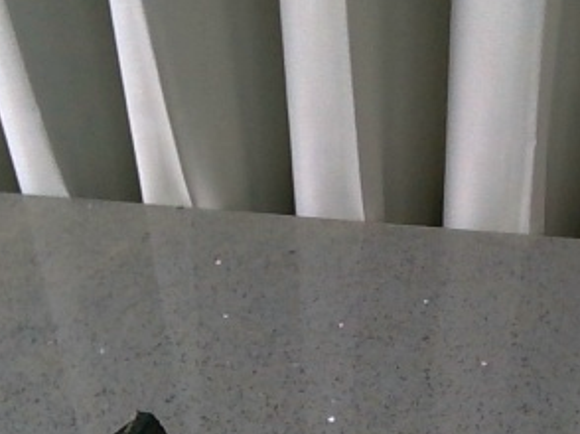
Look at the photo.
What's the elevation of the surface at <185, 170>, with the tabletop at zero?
Approximately 1.7 inches
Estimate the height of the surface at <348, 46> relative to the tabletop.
Approximately 6.2 inches
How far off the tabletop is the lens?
Approximately 12.4 inches
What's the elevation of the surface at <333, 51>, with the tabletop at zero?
Approximately 6.0 inches
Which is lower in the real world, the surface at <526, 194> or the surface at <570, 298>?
The surface at <570, 298>
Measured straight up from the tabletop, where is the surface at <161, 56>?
Approximately 5.6 inches
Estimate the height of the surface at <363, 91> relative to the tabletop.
Approximately 4.7 inches
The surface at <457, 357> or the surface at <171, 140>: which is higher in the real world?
The surface at <171, 140>
